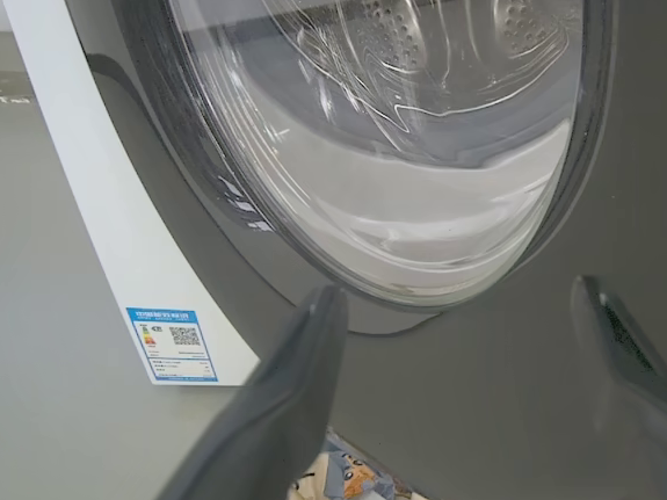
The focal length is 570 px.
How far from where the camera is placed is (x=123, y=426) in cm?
65.8

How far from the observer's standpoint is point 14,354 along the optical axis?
75.9cm

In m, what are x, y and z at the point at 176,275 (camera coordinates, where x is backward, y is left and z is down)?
(-0.563, 0.135, 0.022)

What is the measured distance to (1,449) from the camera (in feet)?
2.147

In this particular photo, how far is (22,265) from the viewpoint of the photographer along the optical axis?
0.898 meters

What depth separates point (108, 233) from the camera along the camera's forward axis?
1.788ft

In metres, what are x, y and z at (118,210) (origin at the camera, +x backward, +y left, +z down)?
(-0.525, 0.172, -0.034)

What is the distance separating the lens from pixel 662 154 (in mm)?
117

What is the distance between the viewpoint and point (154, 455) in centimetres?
62.6

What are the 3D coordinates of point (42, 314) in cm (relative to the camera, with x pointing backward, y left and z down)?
(-81.0, 34.9, 7.7)

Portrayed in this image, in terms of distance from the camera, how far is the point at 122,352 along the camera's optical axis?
0.744 metres

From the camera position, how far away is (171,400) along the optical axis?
0.680m
